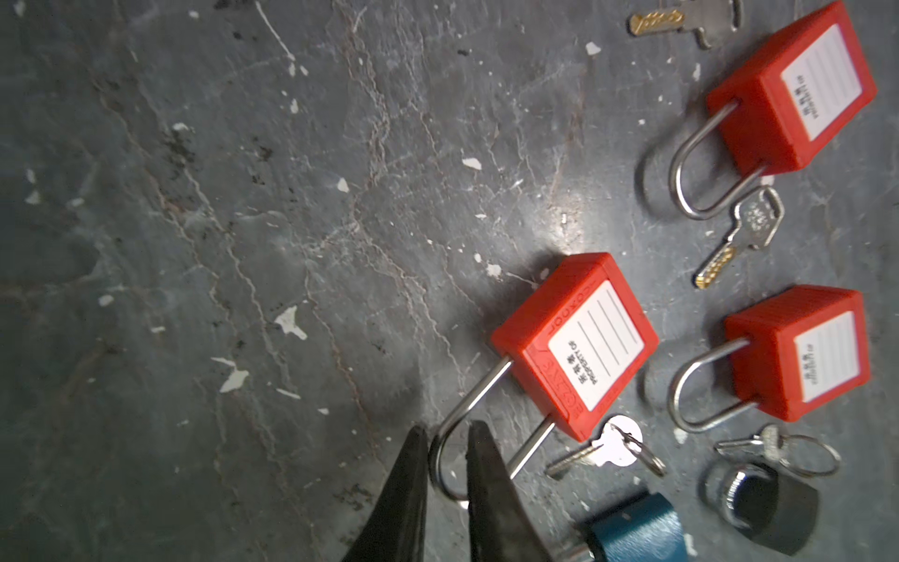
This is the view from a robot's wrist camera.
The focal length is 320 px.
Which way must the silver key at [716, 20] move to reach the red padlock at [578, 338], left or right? left
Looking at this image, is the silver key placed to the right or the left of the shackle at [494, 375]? right
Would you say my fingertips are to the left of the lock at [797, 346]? yes
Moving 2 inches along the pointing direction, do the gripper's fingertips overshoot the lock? yes
